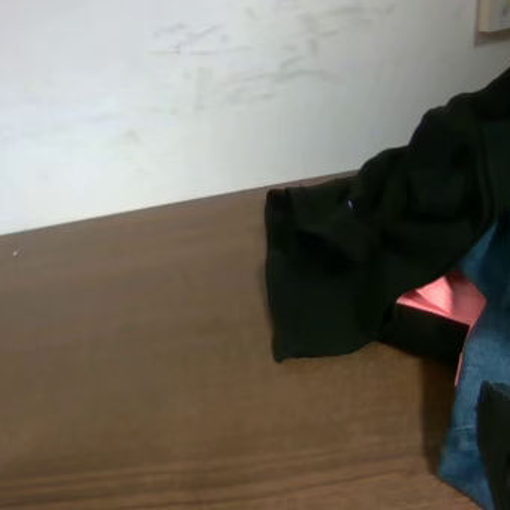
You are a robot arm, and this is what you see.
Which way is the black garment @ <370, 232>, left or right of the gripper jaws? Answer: Right.
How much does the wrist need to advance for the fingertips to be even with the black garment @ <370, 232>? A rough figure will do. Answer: 10 inches.
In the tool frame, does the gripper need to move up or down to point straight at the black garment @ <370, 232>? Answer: Down.
